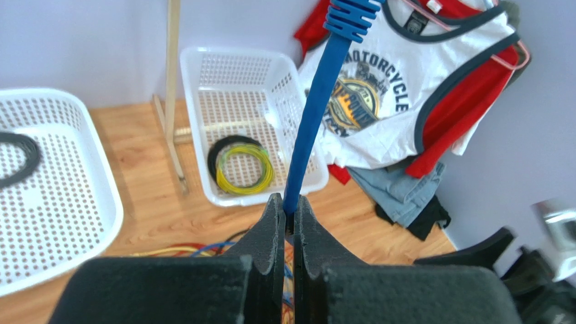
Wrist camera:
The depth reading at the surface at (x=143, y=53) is 24.1 inches.
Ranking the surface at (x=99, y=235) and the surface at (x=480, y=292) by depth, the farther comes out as the surface at (x=99, y=235).
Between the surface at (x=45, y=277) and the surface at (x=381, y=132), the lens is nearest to the surface at (x=45, y=277).
